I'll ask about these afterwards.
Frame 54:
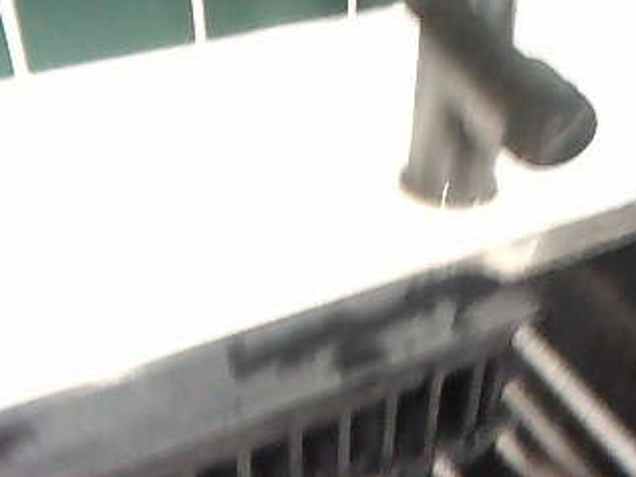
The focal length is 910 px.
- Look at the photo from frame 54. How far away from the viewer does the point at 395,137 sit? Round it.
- 46 centimetres
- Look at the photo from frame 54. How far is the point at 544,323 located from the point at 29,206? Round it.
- 23 centimetres
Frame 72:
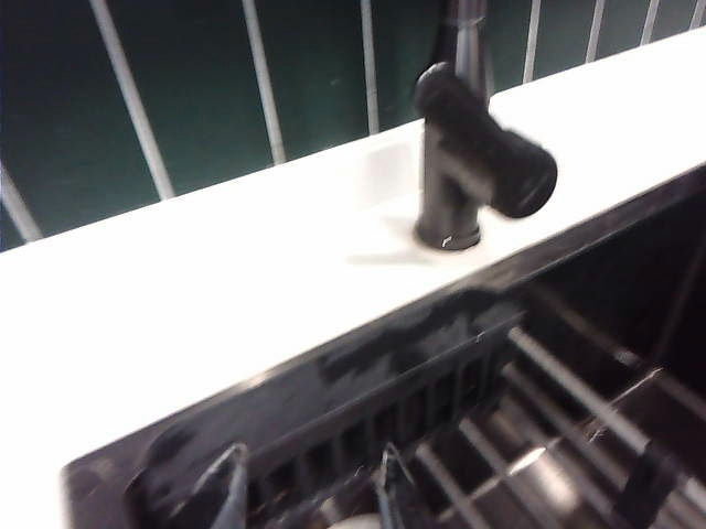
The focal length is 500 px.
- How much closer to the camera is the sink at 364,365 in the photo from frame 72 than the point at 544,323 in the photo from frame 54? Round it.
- 13 centimetres
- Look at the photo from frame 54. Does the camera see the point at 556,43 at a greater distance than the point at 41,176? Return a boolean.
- true
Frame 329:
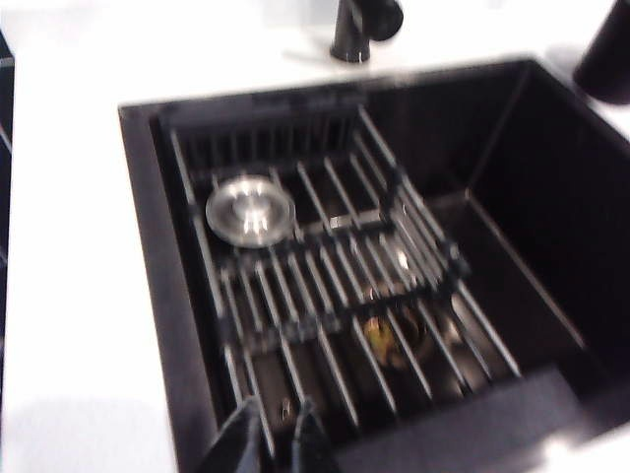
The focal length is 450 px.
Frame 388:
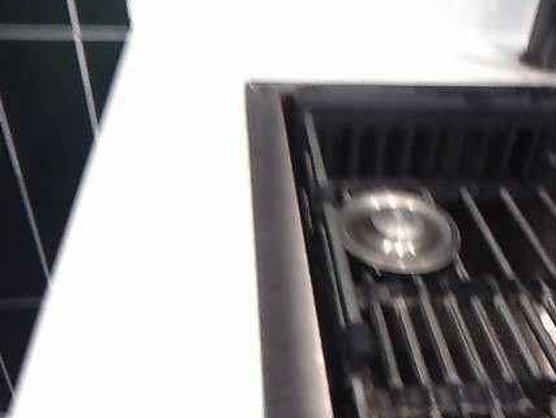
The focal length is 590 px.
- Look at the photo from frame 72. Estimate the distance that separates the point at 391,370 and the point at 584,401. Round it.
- 10 centimetres
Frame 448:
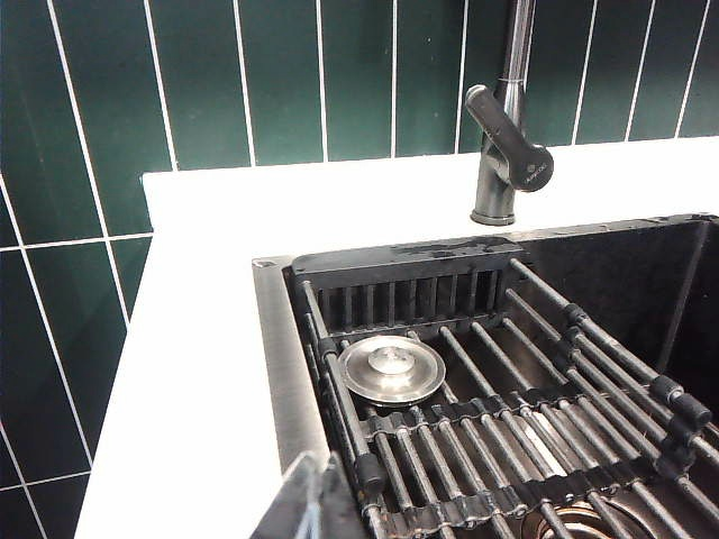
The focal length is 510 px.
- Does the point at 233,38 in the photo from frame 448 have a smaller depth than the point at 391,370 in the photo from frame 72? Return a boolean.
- false
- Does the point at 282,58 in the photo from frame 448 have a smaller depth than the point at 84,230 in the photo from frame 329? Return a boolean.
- false
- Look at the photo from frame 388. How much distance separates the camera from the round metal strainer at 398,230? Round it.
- 38 centimetres
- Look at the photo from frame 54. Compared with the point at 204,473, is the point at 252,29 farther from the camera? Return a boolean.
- true
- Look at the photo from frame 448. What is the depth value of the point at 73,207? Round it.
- 51 centimetres
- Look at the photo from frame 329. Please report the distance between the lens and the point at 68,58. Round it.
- 46 centimetres
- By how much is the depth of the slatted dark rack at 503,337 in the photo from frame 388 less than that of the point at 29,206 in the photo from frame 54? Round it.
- 8 centimetres
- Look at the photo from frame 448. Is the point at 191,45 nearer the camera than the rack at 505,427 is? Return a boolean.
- false
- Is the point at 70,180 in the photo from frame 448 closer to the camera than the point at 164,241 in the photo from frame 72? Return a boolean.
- false
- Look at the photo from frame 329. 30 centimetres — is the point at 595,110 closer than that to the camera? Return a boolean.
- false
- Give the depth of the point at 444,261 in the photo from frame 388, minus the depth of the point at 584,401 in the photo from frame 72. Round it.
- 12 centimetres
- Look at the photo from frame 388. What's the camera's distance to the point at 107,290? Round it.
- 26 centimetres
